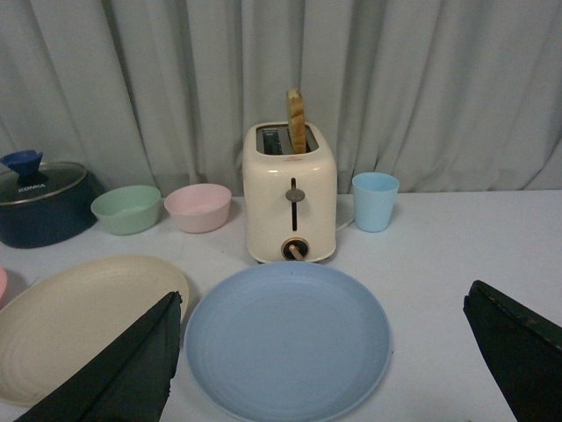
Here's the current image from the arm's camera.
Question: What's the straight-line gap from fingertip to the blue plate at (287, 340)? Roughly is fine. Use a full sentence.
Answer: The gap from the gripper tips to the blue plate at (287, 340) is around 32 cm.

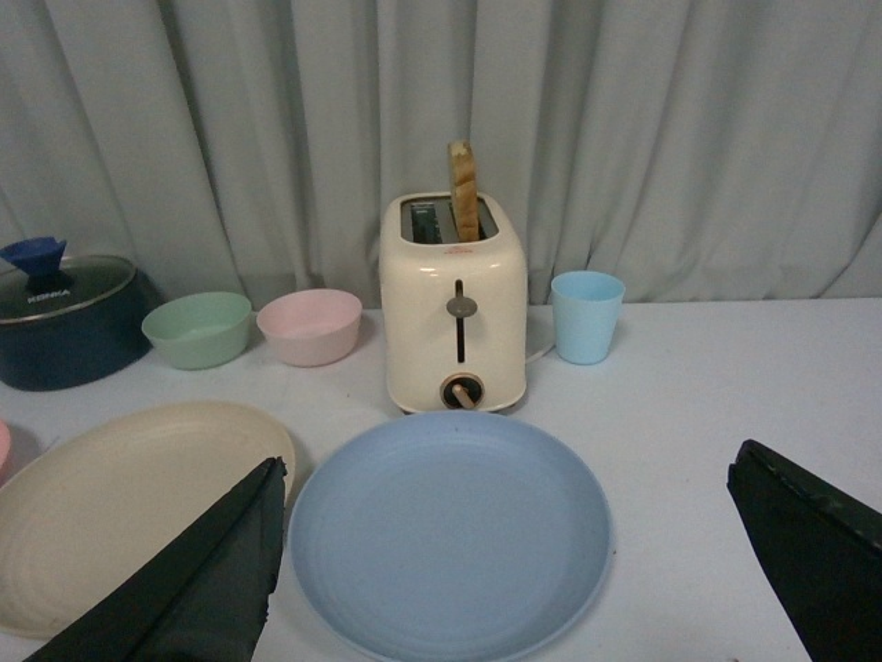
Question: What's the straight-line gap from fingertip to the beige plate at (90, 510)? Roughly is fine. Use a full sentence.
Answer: The gap from the gripper tips to the beige plate at (90, 510) is around 45 cm.

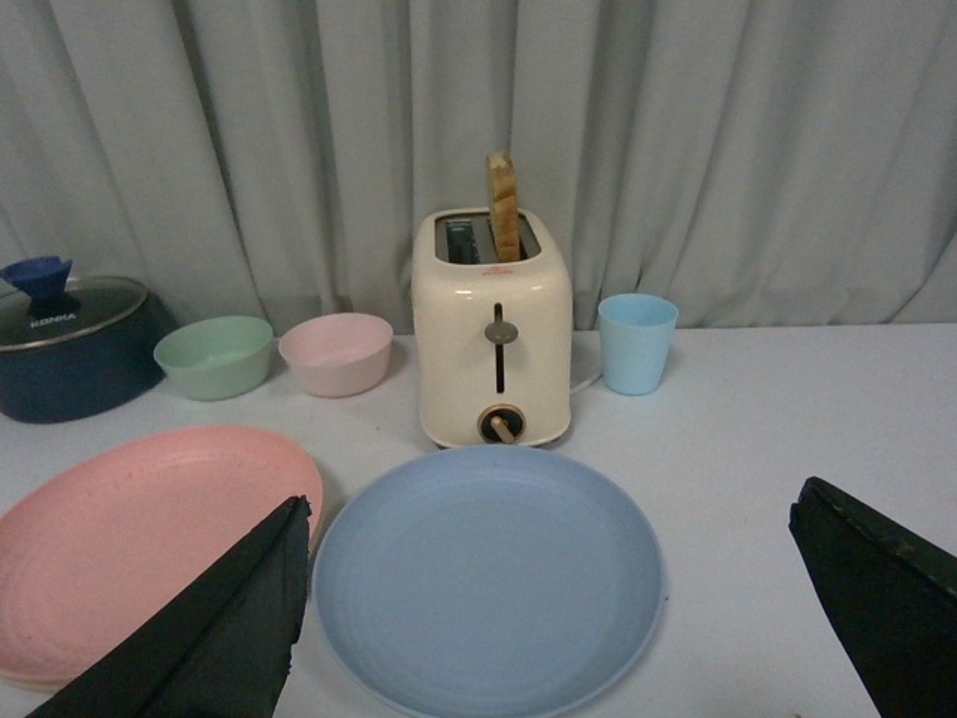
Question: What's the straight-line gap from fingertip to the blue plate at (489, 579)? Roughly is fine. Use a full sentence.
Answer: The gap from the gripper tips to the blue plate at (489, 579) is around 32 cm.

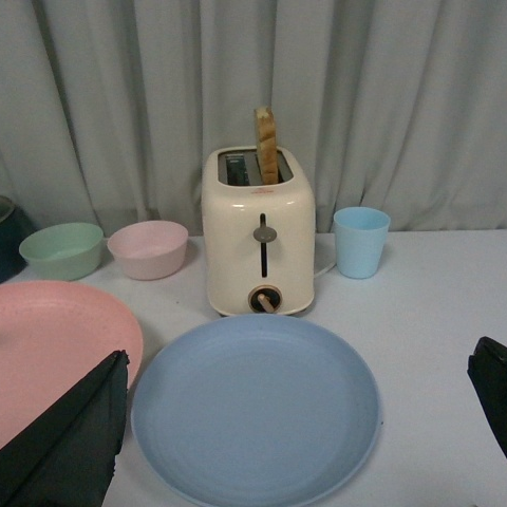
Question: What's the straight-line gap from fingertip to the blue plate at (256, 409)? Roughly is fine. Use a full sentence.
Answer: The gap from the gripper tips to the blue plate at (256, 409) is around 32 cm.

